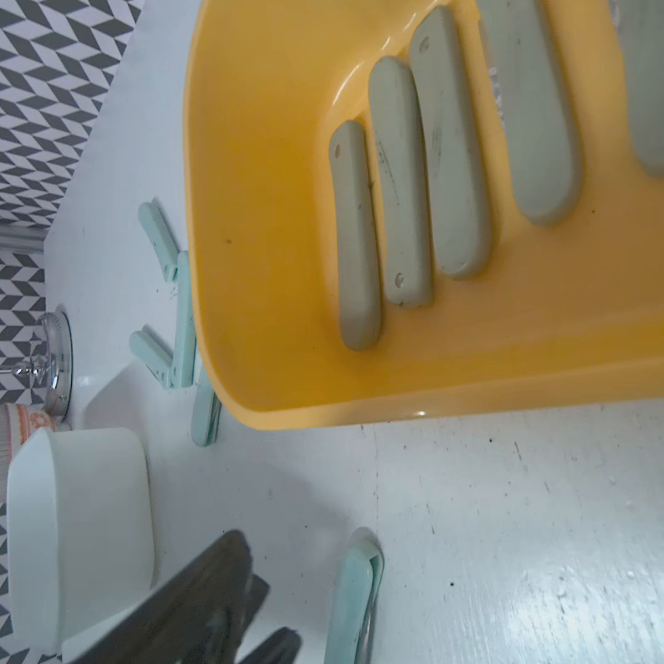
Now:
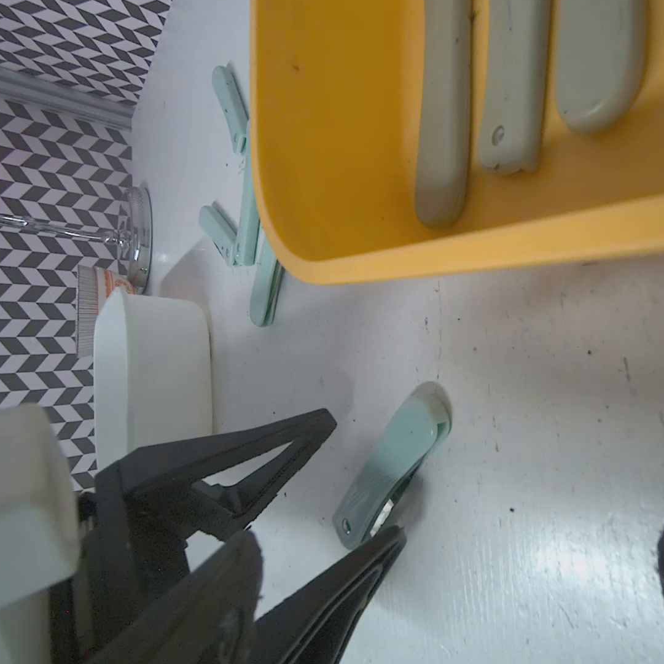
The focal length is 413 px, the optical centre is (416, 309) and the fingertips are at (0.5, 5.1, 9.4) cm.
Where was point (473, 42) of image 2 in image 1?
[373, 202]
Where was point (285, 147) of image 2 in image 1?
[223, 310]
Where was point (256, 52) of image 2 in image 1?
[192, 228]
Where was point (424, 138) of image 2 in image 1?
[343, 276]
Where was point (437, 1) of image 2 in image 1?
[341, 175]
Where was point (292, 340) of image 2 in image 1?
[237, 451]
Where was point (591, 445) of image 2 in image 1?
[503, 516]
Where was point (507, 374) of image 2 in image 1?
[432, 466]
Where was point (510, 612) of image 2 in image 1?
out of view
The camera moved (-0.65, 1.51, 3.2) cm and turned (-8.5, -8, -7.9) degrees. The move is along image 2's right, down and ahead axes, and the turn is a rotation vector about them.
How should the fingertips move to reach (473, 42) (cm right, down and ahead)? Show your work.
Match in image 1: (373, 202)
Lens distortion: small, but non-square pixels can throw off triangulation
Estimated depth ≈ 15.5 cm
Right of the camera ≈ 2.1 cm
Down from the camera ≈ -9.4 cm
From the fingertips = (right, down, depth) - fingertips = (2.1, -9.4, 15.5) - (0.5, 5.1, 9.4) = (1.6, -14.5, 6.1) cm
Between the fingers? no
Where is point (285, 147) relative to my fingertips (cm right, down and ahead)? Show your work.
Match in image 1: (223, 310)
Lens distortion: small, but non-square pixels can throw off triangulation
Estimated depth ≈ 14.3 cm
Right of the camera ≈ -4.6 cm
Down from the camera ≈ -5.3 cm
From the fingertips = (right, down, depth) - fingertips = (-4.6, -5.3, 14.3) - (0.5, 5.1, 9.4) = (-5.1, -10.4, 4.9) cm
Between the fingers? no
